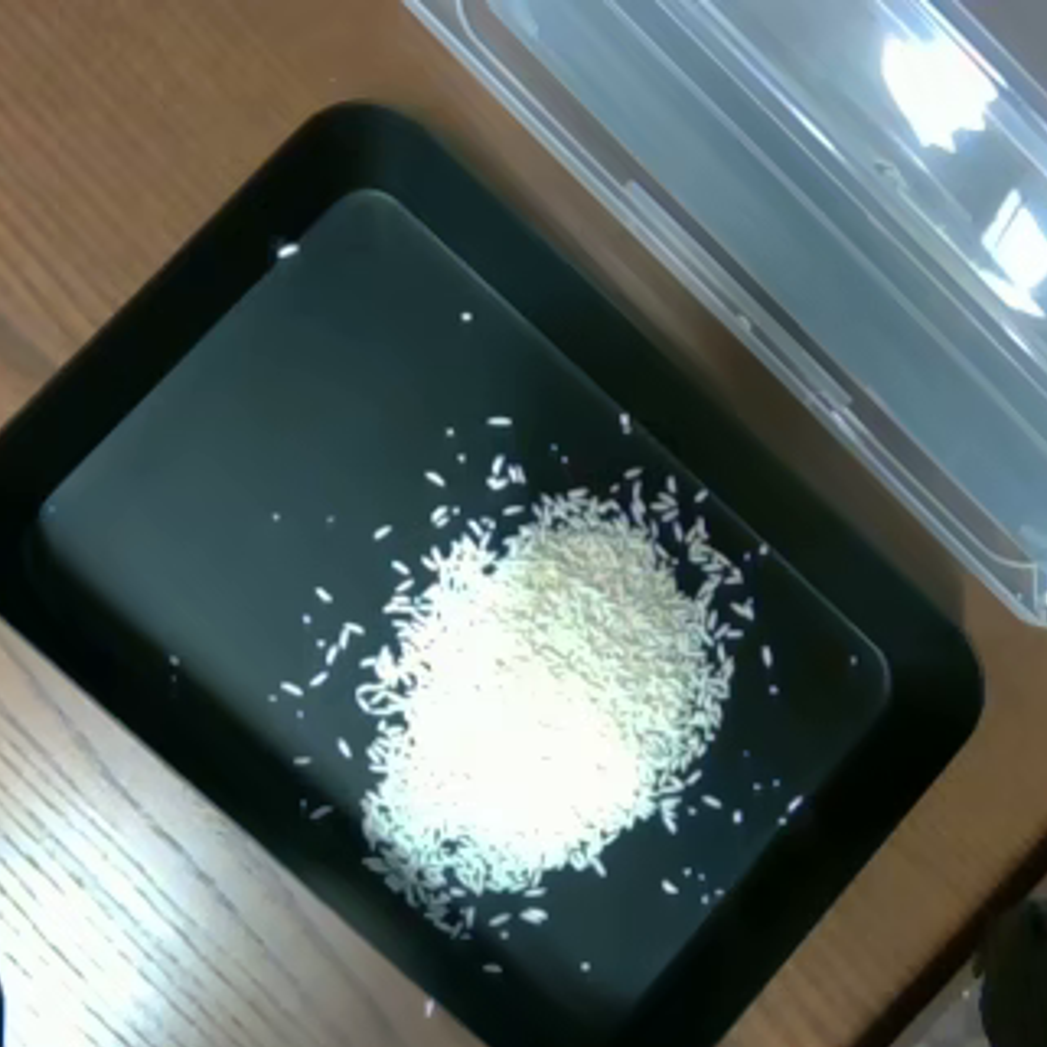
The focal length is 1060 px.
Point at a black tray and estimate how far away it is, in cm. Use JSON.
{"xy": [363, 321], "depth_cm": 34.8}
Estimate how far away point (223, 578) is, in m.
0.339
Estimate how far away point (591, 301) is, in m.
0.350
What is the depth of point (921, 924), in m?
0.359
